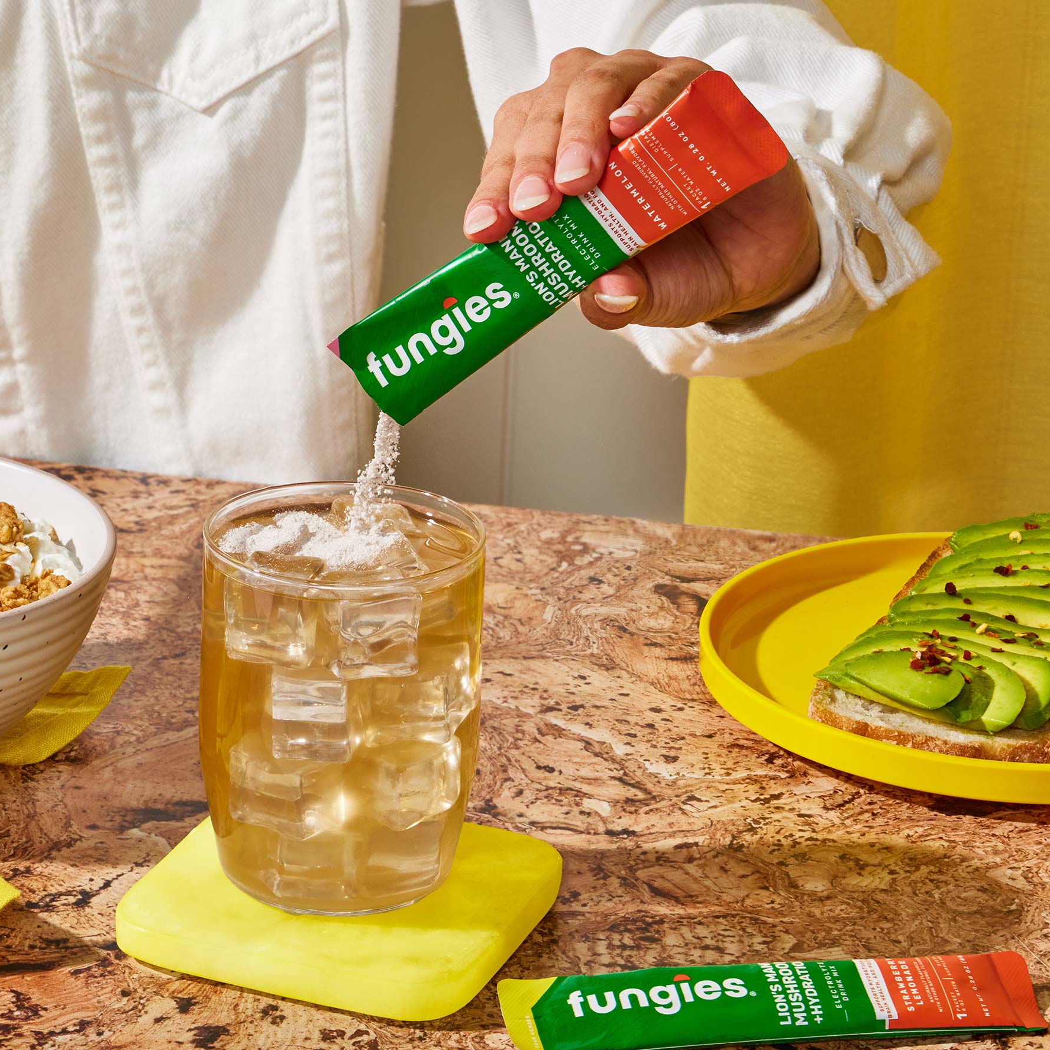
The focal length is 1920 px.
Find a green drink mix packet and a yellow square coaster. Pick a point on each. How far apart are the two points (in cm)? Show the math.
Green drink mix packet: at (769, 1002), depth ≈ 49.5 cm
Yellow square coaster: at (347, 950), depth ≈ 51.9 cm
Gap across the image ≈ 10.9 cm
Depth gap = 51.9 − 49.5 = 2.4 cm
Straight-line distance = √(gap across the image² + depth gap²) = √(10.9² + 2.4²) = 11.2 cm
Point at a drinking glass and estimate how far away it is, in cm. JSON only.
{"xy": [341, 704], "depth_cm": 50.3}
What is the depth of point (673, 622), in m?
0.74
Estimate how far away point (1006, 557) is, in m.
0.71
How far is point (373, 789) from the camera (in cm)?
51.3
